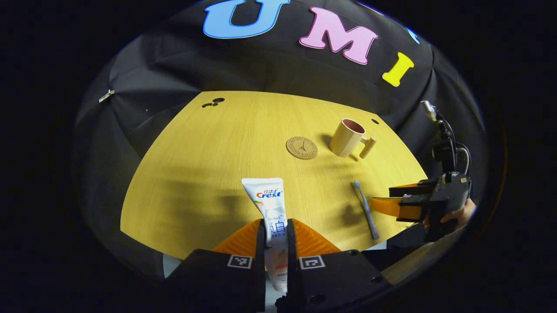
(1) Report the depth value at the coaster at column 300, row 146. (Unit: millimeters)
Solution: 392
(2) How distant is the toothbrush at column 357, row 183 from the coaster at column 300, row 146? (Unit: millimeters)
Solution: 195
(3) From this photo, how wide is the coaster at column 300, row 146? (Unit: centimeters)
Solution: 9.3
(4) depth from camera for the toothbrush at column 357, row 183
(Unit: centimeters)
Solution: 31.9
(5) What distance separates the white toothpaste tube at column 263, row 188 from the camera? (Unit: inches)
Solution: 5.1
